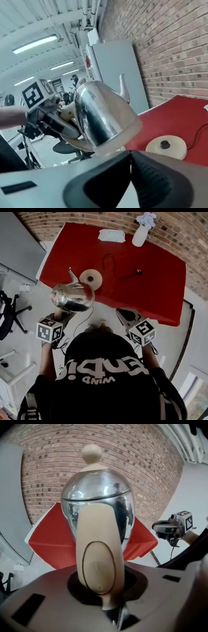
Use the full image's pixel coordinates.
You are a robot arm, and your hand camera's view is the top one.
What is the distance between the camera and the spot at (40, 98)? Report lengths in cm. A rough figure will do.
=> 26 cm.
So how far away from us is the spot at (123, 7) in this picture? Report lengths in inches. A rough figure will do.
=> Roughly 46 in.
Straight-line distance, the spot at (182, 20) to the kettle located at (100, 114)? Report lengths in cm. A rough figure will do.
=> Around 84 cm.
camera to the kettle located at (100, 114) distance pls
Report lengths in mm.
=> Looks like 242 mm.
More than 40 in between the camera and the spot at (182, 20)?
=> No
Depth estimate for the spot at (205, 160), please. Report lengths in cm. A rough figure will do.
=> The depth is 22 cm.
